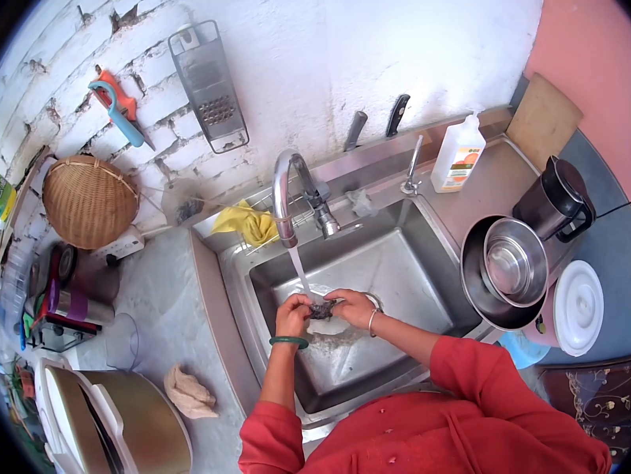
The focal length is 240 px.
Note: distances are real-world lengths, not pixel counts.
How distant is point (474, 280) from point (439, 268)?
154 millimetres

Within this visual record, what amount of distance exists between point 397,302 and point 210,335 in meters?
0.582

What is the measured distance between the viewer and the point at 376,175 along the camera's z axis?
0.704 m

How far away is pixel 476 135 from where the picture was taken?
1.492 feet

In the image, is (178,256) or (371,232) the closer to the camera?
(178,256)

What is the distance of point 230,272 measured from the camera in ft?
2.117

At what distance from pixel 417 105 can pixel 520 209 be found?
468 mm

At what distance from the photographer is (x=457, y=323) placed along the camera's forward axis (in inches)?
25.92

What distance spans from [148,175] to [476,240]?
2.642ft

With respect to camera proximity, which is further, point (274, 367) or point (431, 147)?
point (431, 147)

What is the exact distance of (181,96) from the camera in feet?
1.048

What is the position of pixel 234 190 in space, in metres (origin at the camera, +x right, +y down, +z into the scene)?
(-0.205, -0.117, 0.580)

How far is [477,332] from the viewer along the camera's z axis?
0.489 m

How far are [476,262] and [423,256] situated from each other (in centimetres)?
22.6

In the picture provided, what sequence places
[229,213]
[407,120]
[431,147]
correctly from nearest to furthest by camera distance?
1. [229,213]
2. [407,120]
3. [431,147]

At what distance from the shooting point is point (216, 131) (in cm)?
36.4

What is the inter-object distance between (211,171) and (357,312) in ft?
1.424

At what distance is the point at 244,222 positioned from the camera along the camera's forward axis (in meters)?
0.529

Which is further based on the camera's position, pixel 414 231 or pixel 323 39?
pixel 414 231

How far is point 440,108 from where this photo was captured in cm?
58.1

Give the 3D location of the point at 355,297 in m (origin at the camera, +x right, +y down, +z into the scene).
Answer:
(0.078, 0.120, 0.469)

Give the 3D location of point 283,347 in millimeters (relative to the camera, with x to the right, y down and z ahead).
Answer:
(-61, 202, 410)

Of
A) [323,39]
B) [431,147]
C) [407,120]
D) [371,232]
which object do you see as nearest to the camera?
[323,39]
